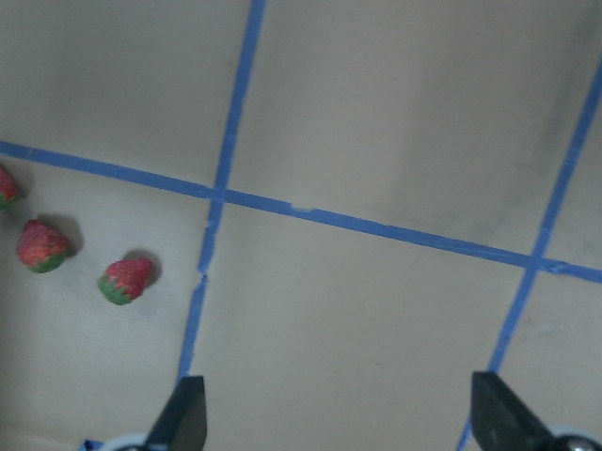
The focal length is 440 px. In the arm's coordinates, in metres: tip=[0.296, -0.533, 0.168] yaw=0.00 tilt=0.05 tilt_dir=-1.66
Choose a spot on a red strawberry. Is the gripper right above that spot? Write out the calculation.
Red strawberry: at (124, 281)
Going straight down, the gripper lands at: (321, 267)
Gap right in the image ≈ -0.139 m
Gap up in the image ≈ 0.000 m
Image right, in the arm's axes = (cos(yaw), sin(yaw)) = (cos(0.00), sin(0.00)) = (1.000, 0.000)
Image up, in the arm's axes = (-sin(yaw), cos(yaw)) = (0.000, 1.000)
Move = gap right × image right + gap up × image up = -0.139 × (1.000, 0.000) + 0.000 × (0.000, 1.000) = (-0.139, 0.000) m
Target = tip + move = (0.296, -0.533) + (-0.139, 0.000) = (0.157, -0.533) m
Length of the move = √((-0.139)² + 0.000²) = 0.139 m
Lined up (within 0.02 m)? 0.139 ≥ 0.02, so no
